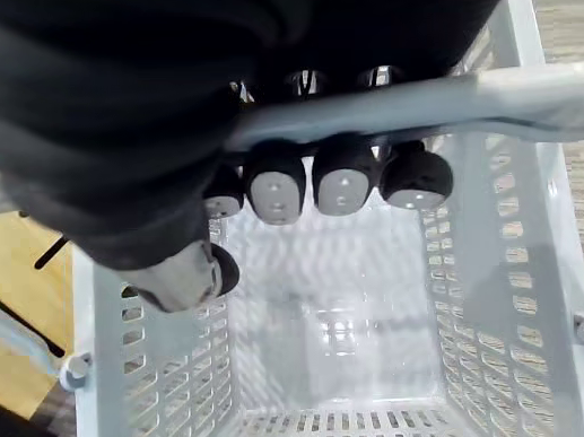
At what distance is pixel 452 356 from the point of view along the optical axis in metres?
0.299

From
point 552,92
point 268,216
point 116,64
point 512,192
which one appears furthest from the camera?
point 512,192

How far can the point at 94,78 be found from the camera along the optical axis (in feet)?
0.143

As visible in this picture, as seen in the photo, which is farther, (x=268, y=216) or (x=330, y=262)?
(x=330, y=262)

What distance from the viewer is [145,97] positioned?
4.9 cm

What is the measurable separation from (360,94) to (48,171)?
6.3cm

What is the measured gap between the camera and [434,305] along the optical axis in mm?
330

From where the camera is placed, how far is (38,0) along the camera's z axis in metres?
0.037

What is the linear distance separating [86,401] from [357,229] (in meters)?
0.267

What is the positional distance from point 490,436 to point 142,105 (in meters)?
0.299

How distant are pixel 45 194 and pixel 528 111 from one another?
0.094 metres

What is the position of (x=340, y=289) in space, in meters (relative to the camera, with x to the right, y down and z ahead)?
(0.049, 0.072, 0.346)

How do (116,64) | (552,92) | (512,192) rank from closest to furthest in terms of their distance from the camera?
(116,64) < (552,92) < (512,192)

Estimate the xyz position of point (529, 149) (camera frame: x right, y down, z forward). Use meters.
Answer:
(0.102, -0.030, 0.154)

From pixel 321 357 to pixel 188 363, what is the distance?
13.5cm

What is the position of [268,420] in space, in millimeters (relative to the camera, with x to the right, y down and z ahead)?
(-22, 190, 315)

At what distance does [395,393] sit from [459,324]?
0.099 meters

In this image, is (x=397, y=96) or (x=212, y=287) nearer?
(x=397, y=96)

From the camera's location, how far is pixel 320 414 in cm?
31.5

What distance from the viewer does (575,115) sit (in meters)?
0.074

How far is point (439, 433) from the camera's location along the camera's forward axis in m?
0.269

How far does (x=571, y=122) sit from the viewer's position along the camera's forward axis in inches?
2.97
